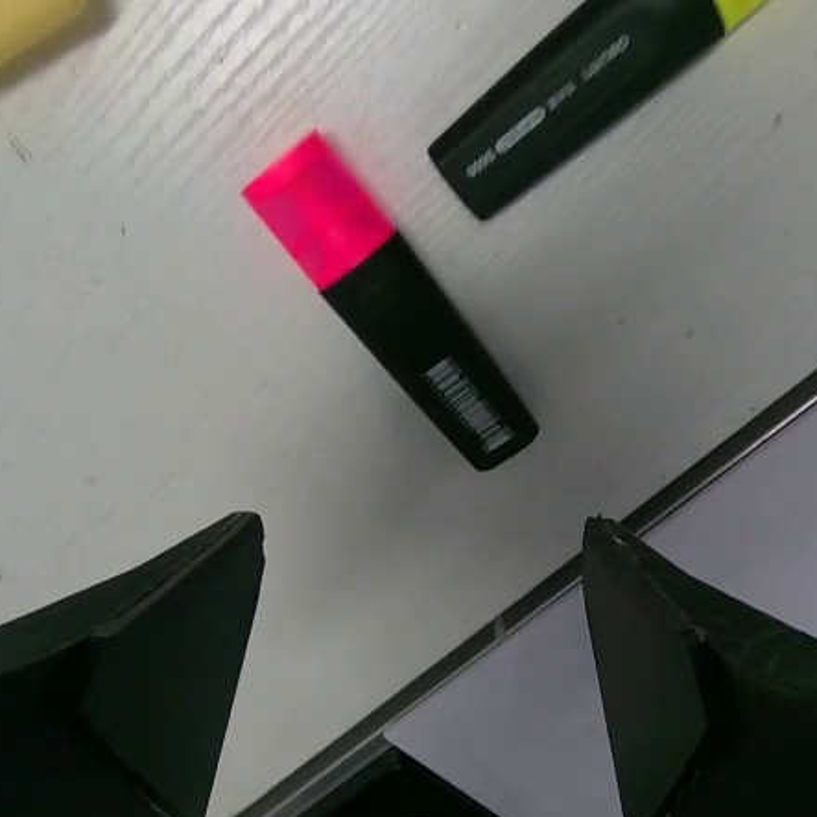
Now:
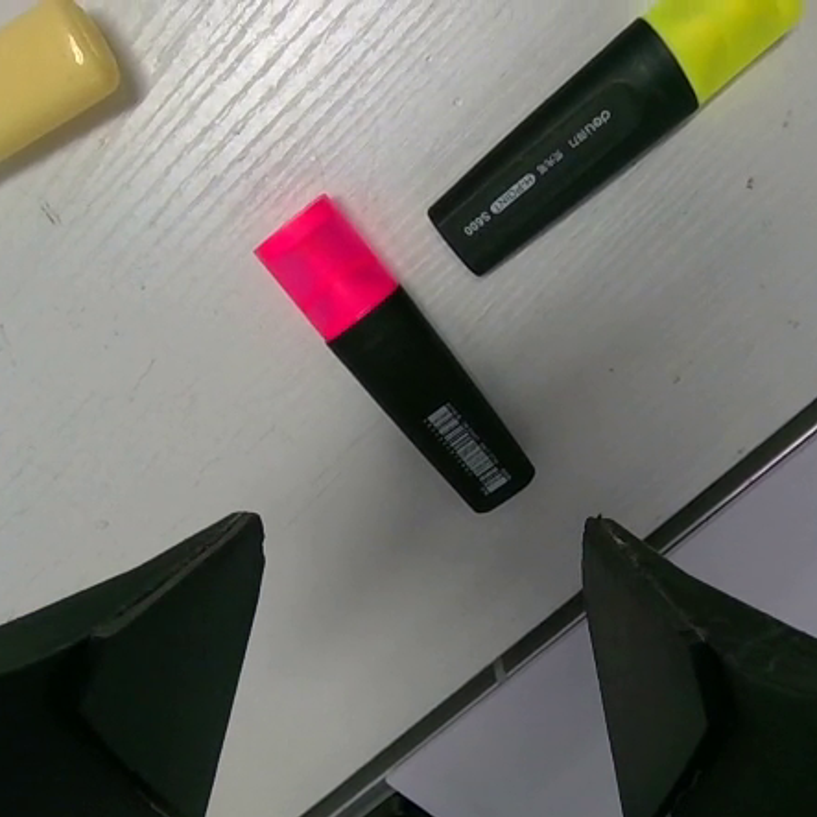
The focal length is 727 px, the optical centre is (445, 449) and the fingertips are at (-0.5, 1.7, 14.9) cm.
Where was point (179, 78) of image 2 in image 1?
out of view
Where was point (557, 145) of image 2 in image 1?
[569, 76]
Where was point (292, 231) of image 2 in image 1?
[281, 170]
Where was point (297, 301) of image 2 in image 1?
[288, 247]
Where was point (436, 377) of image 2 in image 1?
[435, 329]
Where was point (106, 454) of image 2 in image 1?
[91, 407]
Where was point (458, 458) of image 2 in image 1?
[458, 415]
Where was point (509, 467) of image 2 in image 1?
[512, 424]
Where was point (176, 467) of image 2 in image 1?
[164, 422]
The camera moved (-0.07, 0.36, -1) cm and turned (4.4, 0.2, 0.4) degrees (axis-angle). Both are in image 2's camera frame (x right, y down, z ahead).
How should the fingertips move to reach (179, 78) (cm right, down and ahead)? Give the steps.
Same point in image 1: out of view, so can't triangulate
Estimated depth ≈ 19.4 cm
Right of the camera = (x − centre x) × depth / focal length = (179 − 445) × 19.4 / 727 = -7.1 cm
Down from the camera = (y − centre y) × depth / focal length = (78 − 449) × 19.4 / 727 = -9.9 cm
Offset = (right, down, depth) − fingertips = (-7.1, -9.9, 19.4) − (-0.5, 1.7, 14.9) = (-6.6, -11.6, 4.5) cm
Would the fingertips close on that exact spot? no
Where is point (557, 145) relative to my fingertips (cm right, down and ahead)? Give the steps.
Same point in image 1: (569, 76)
Lens distortion: small
With the camera's turn undone = (569, 76) rotated by (-4.4, -0.2, -0.4) degrees = (560, 143)
Disparity in x = 560 − 557 = 3 px, too small to triangulate
Estimated depth ≈ 18.9 cm
Right of the camera = (x − centre x) × depth / focal length = (557 − 445) × 18.9 / 727 = 2.9 cm
Down from the camera = (y − centre y) × depth / focal length = (145 − 449) × 18.9 / 727 = -7.9 cm
Offset = (right, down, depth) − fingertips = (2.9, -7.9, 18.9) − (-0.5, 1.7, 14.9) = (3.4, -9.6, 4.0) cm
Would the fingertips close on that exact spot? no
